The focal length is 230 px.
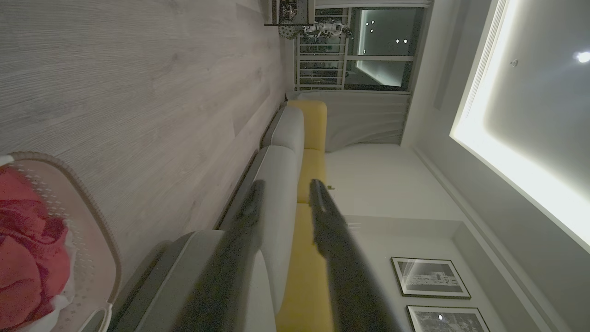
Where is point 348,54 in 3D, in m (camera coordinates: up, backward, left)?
(1.658, -3.565, -0.879)

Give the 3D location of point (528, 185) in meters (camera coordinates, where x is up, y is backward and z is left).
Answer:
(-0.259, -2.035, -2.254)

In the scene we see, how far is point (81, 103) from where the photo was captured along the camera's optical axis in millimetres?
457

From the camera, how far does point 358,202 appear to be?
8.572 feet

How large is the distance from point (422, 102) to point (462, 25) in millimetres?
1168

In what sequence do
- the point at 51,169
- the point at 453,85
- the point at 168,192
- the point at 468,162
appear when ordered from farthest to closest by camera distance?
1. the point at 453,85
2. the point at 468,162
3. the point at 168,192
4. the point at 51,169

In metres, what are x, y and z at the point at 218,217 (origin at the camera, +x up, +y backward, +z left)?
(-0.310, -1.182, 0.391)

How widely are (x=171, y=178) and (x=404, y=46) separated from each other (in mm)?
3962

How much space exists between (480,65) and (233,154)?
3227mm

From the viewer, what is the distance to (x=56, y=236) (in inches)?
12.43

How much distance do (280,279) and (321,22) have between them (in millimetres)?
2859

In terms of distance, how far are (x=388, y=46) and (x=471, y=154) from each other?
2.023 metres

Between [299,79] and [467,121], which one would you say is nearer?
[467,121]

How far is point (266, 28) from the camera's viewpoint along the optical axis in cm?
205.8

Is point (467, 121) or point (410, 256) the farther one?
point (467, 121)

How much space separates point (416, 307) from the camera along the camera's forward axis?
187.4 cm

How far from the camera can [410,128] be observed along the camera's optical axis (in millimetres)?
3840

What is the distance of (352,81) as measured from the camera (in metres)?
3.768

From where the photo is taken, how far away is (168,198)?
76.6 centimetres

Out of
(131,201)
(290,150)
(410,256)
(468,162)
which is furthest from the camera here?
(468,162)

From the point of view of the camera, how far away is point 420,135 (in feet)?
12.661

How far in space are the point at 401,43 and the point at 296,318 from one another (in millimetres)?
3920

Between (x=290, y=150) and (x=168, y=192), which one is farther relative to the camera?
(x=290, y=150)
